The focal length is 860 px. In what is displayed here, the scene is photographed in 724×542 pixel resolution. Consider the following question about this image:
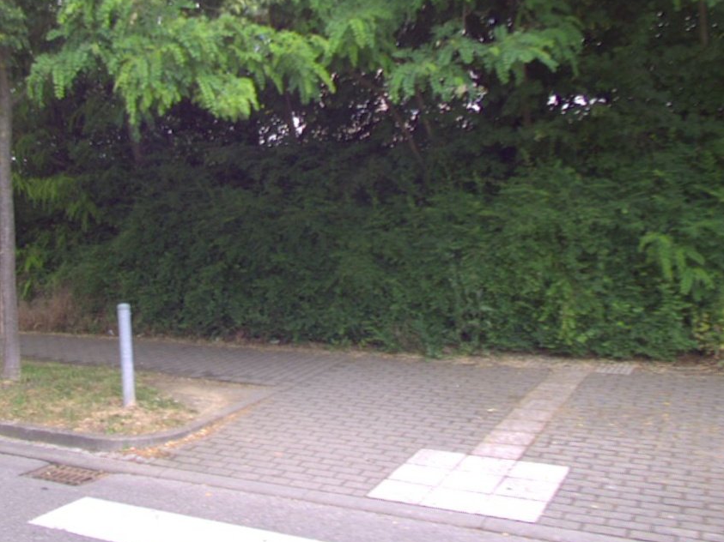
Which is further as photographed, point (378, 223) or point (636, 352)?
point (378, 223)

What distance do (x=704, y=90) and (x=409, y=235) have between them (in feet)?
10.8

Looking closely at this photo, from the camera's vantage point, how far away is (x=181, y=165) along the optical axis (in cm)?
1072

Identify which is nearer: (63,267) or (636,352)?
(636,352)

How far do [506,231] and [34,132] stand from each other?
747 centimetres

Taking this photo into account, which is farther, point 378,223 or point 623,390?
point 378,223

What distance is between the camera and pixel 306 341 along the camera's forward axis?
31.1 feet

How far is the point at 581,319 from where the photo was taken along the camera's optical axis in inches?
327

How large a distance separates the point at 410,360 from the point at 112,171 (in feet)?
16.7

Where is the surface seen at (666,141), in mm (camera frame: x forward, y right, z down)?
(9354, 3019, -1281)

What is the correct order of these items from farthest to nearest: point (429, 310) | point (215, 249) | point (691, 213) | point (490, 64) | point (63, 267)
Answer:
point (63, 267), point (215, 249), point (429, 310), point (691, 213), point (490, 64)

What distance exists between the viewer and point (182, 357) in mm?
8750

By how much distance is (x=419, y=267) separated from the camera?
9.10 metres

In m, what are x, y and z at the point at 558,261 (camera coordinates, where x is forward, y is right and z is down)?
(8.49, 1.79, -0.09)

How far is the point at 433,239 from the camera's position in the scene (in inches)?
351

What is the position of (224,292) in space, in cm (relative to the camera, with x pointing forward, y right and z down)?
(995, -161, 24)

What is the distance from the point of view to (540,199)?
851cm

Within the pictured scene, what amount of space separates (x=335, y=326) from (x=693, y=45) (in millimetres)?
4699

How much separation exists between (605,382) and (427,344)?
1.95m

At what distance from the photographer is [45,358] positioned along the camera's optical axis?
862 cm

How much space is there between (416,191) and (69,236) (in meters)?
5.00

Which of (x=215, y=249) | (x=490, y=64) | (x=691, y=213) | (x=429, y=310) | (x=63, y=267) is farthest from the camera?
(x=63, y=267)

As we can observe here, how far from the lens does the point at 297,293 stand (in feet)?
31.7
